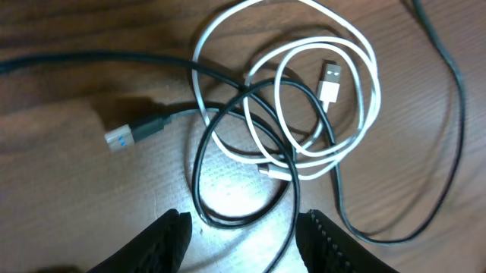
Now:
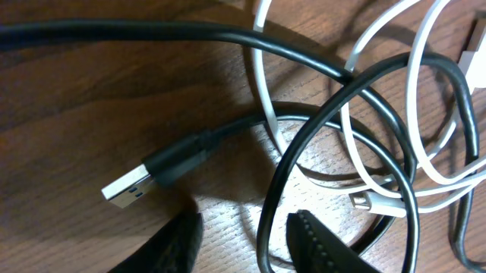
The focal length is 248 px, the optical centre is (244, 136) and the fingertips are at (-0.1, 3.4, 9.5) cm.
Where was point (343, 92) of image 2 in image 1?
[238, 95]
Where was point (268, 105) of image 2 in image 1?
[200, 100]
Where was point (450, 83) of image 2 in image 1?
[309, 97]
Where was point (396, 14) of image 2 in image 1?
[271, 56]
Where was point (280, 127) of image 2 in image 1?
[208, 115]
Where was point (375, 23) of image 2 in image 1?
[260, 60]
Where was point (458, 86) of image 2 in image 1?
[312, 99]
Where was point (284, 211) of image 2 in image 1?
[214, 174]
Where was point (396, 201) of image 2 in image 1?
[286, 170]
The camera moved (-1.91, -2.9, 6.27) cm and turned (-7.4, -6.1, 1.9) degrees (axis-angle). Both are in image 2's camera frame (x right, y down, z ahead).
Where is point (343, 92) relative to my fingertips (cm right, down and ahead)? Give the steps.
Match in image 1: (238, 95)
Lens distortion: small
With the camera's turn undone = (238, 95) rotated by (7.4, 6.1, -1.9) degrees = (263, 61)
Shift in x = 263 - 343 = -80 px
Pixels from centre = 263 - 244 = 19 px
Depth = (focal length * move right - pixels from centre * move ahead) / shift = (248 * (-1.91) - 19 * 6.27) / (-80) = (-473.68 - 119.13) / (-80) = -592.81 / (-80) = 7.4 cm
Right of the camera = (x - centre x) * depth / focal length = (343 - 244) * 7.4 / 248 = 3.0 cm
Down from the camera = (y - centre y) * depth / focal length = (92 - 136) * 7.4 / 248 = -1.3 cm
From the fingertips = (right, down, depth) - fingertips = (3.0, -1.3, 7.4) - (-0.1, 3.4, 9.5) = (3.1, -4.7, -2.1) cm
Between the fingers? no
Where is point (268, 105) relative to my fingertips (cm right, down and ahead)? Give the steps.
Match in image 1: (200, 100)
Lens distortion: small
With the camera's turn undone = (200, 100) rotated by (7.4, 6.1, -1.9) degrees = (224, 68)
Shift in x = 224 - 268 = -44 px
Pixels from centre = 224 - 244 = -20 px
Depth = (focal length * move right - pixels from centre * move ahead) / shift = (248 * (-1.91) - (-20) * 6.27) / (-44) = (-473.68 - (-125.4)) / (-44) = -348.28 / (-44) = 7.9 cm
Right of the camera = (x - centre x) * depth / focal length = (268 - 244) * 7.9 / 248 = 0.8 cm
Down from the camera = (y - centre y) * depth / focal length = (105 - 136) * 7.9 / 248 = -1.0 cm
From the fingertips = (right, down, depth) - fingertips = (0.8, -1.0, 7.9) - (-0.1, 3.4, 9.5) = (0.9, -4.4, -1.6) cm
Between the fingers? no
